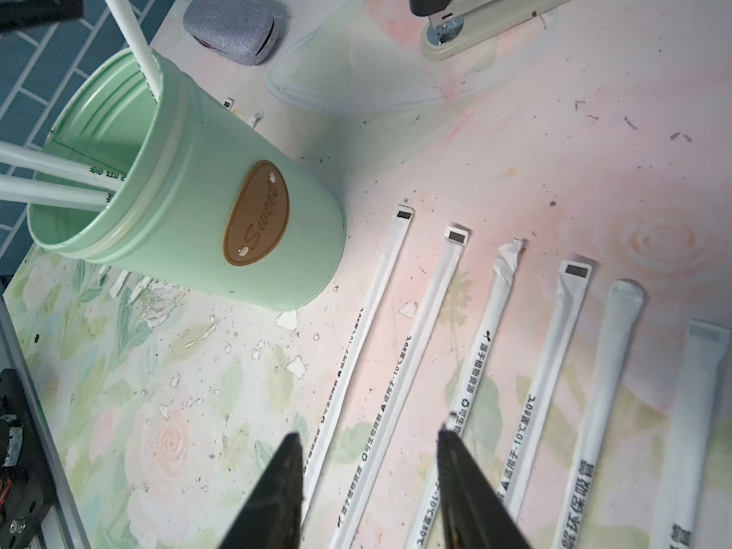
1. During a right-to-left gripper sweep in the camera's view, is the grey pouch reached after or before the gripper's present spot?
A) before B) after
B
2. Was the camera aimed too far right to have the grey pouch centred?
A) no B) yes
B
